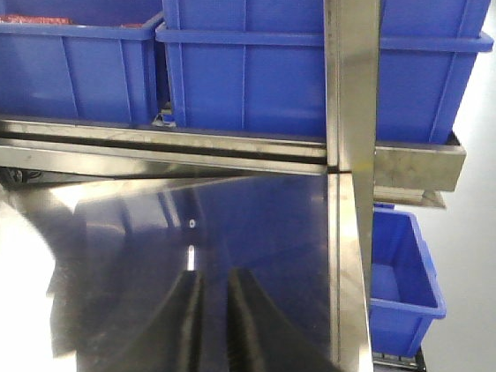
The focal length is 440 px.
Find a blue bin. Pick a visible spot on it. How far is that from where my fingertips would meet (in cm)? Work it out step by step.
Where the fingertips would meet: at (213, 300), depth ≈ 12.0 cm
Blue bin: at (410, 261), depth ≈ 113.8 cm
Forward = object depth - fingertip depth = 113.8 - 12.0 = 101.8 cm
Right of the fingertips ≈ 51.2 cm
Down from the fingertips ≈ 15.0 cm
Straight-line distance = √(forward² + right² + down²) = √(101.8² + 51.2² + 15.0²) = 114.9 cm
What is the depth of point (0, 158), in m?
0.76
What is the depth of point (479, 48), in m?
0.58
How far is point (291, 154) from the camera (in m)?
0.69
